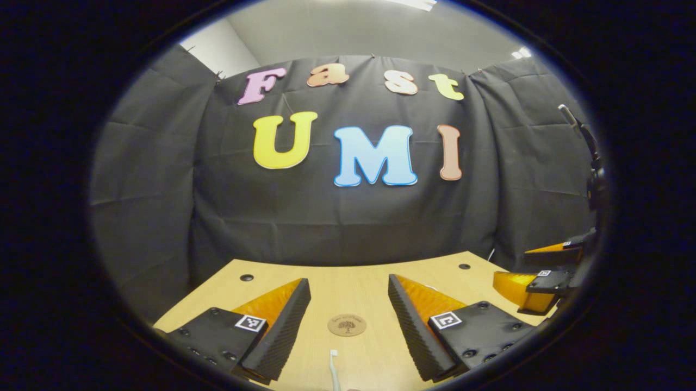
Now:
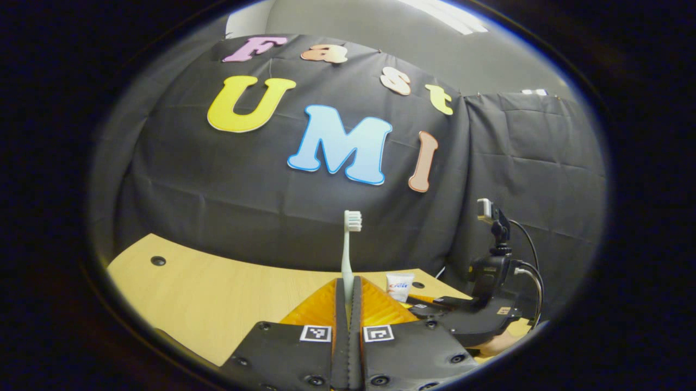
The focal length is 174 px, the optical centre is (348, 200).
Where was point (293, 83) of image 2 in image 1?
[315, 114]
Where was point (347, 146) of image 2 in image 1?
[378, 157]
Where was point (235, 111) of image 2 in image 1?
[277, 150]
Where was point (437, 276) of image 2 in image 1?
[489, 255]
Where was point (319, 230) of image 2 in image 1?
[373, 231]
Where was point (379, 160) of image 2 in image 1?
[409, 162]
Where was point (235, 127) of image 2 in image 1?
[283, 164]
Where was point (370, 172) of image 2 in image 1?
[404, 174]
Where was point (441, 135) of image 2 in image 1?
[460, 121]
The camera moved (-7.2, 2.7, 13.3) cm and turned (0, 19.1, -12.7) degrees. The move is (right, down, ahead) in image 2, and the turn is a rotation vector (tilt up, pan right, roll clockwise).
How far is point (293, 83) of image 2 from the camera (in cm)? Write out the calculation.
Same point in image 1: (315, 114)
Lens distortion: too large to triangulate
Estimated depth ≈ 57.5 cm
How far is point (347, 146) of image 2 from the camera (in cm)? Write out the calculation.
Same point in image 1: (378, 157)
Lens distortion: too large to triangulate
Estimated depth ≈ 70.6 cm
